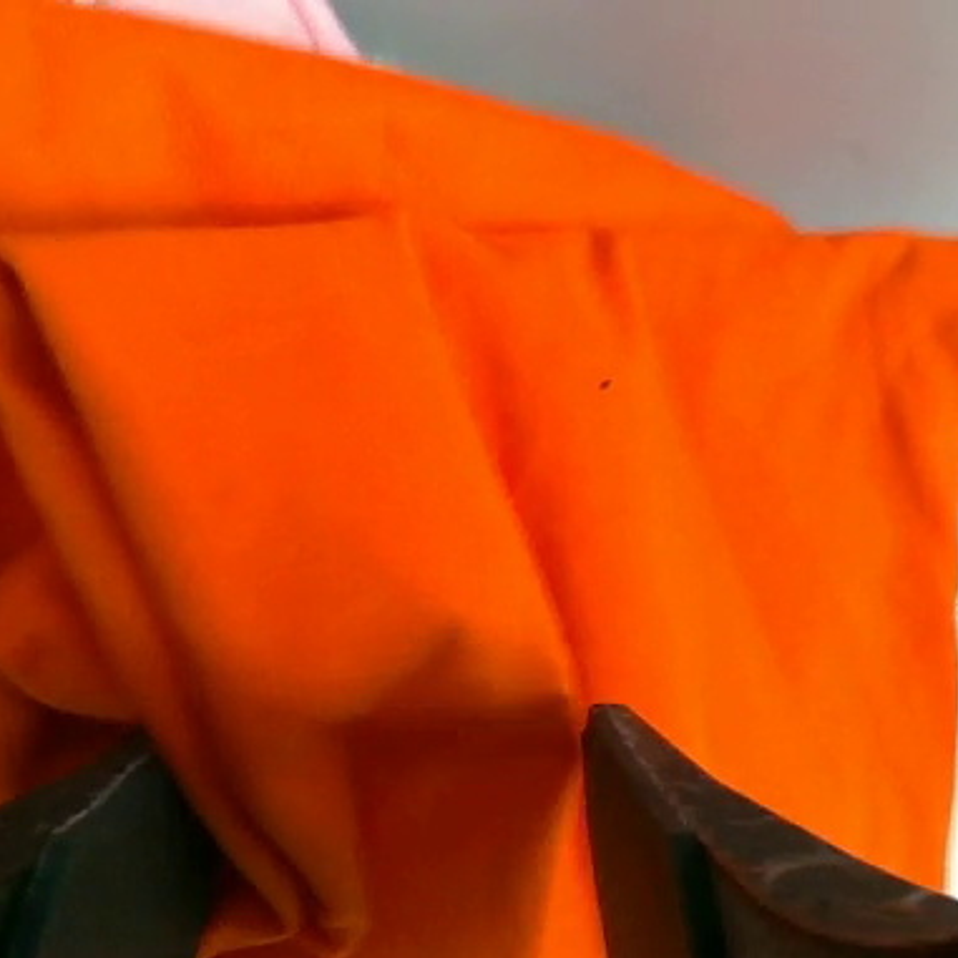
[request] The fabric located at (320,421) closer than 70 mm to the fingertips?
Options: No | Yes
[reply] Yes
